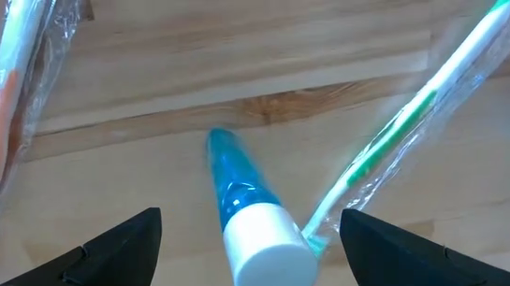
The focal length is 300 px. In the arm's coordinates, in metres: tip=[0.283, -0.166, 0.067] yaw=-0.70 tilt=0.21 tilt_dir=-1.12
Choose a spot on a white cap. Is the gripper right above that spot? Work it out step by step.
White cap: at (249, 245)
Where the gripper would land: (248, 223)
Error right in the image ~ -0.008 m
Error up in the image ~ 0.014 m (measured parallel to the ground, though from here the point appears below the landing spot)
Image right, in the arm's axes = (cos(yaw), sin(yaw)) = (cos(-0.70), sin(-0.70)) = (0.765, -0.644)
Image up, in the arm's axes = (-sin(yaw), cos(yaw)) = (0.644, 0.765)
Move = error right * image right + error up * image up = -0.008 * (0.765, -0.644) + 0.014 * (0.644, 0.765) = (0.003, 0.016) m
New position = tip + move = (0.283, -0.166) + (0.003, 0.016) = (0.286, -0.150) m
Distance to move = sqrt(0.003**2 + 0.016**2) = 0.016 m
Lined up (within 0.02 m)? 0.016 < 0.02, so yes
